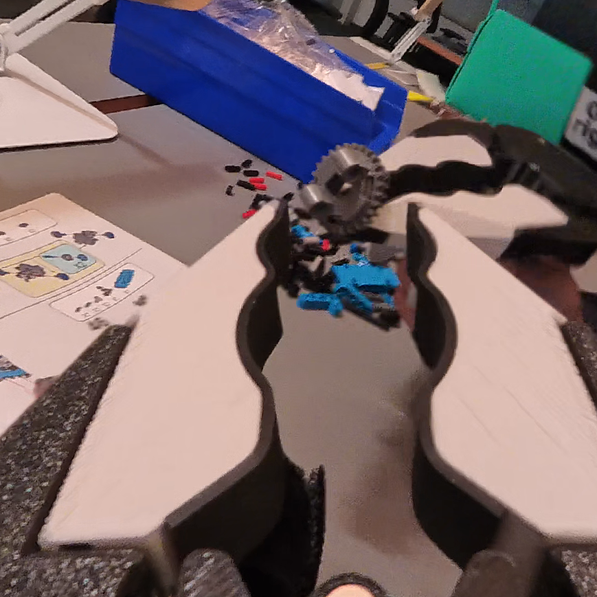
Question: In this photo, does the surface at [429, 143] lie less than 0.5 m from the point the shot was taken from? (Y/N)
Answer: Y

Question: Order the gear assembly at pixel [343, 184] and the blue bin at pixel [248, 80] by distance to the camera: which is closest?
Answer: gear assembly

Question: What's the z-distance of the surface at [465, 224] from the camera? Answer in m. Just the number.
Answer: 0.190

Question: What depth does the camera see the surface at [64, 58] at? Answer in m. Just the number.
Answer: 0.559

Question: How far away from the viewer does the surface at [449, 121] sit? Answer in m. Just the number.
Answer: 0.256

Question: What's the range from the camera to the surface at [499, 110]? Answer in m. Just the number.
Answer: 1.361

Question: What's the distance from my viewpoint to the surface at [31, 165]? Answer in m. Just the number.
Answer: 0.388

Question: Work out how far the surface at [128, 189] is from the camera's viewpoint. Answer in m. Just the number.
Answer: 0.415

